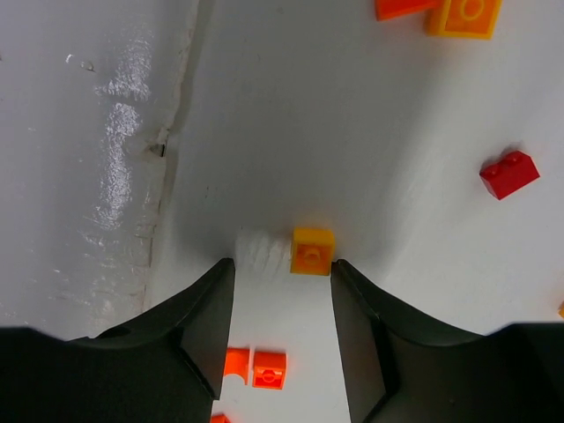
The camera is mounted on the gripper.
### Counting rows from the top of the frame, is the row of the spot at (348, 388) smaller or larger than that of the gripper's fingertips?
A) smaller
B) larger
B

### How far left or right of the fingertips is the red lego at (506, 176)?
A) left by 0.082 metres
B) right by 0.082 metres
B

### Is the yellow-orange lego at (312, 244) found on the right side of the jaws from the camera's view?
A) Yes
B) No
A

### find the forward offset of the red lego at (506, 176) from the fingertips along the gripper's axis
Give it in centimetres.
1.0 centimetres.

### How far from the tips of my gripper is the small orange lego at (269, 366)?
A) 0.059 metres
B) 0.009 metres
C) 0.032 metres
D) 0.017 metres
A

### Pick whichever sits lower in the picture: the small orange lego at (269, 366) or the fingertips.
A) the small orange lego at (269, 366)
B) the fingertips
A

